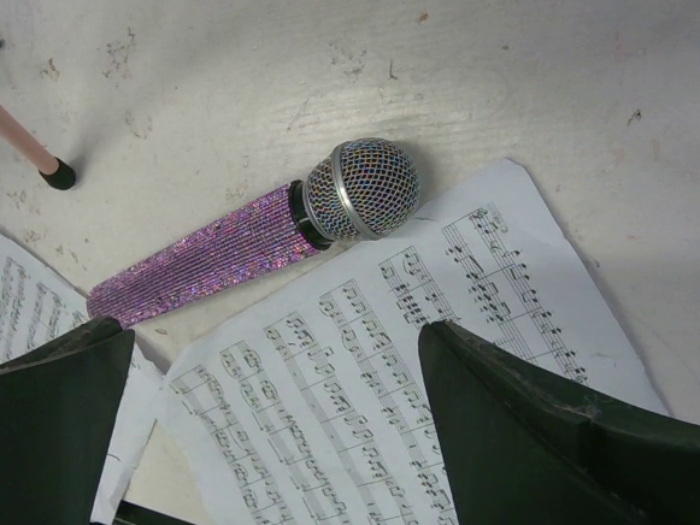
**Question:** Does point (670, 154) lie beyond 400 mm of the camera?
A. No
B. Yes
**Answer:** A.

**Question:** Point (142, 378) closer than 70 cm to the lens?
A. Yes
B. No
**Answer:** A.

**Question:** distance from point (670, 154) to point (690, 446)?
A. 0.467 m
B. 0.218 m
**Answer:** B.

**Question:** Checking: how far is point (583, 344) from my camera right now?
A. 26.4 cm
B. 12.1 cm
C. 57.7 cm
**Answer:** A.

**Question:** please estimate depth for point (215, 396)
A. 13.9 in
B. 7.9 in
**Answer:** A.

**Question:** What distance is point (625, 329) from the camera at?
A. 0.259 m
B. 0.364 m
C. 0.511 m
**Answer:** A.

